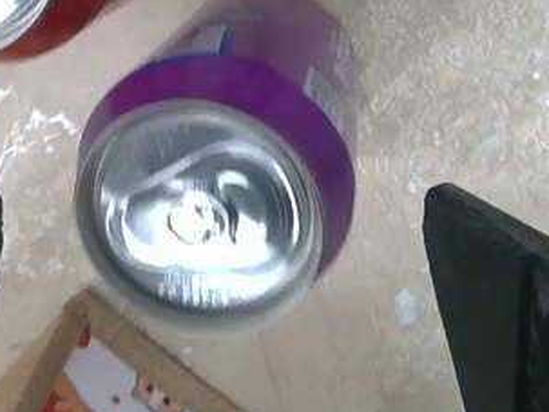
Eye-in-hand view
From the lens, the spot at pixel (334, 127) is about 154 millimetres away.
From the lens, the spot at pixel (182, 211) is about 148 millimetres away.
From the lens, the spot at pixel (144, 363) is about 309 millimetres away.
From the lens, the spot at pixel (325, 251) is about 152 millimetres away.
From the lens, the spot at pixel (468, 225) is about 128 millimetres away.
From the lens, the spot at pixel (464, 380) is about 135 millimetres away.
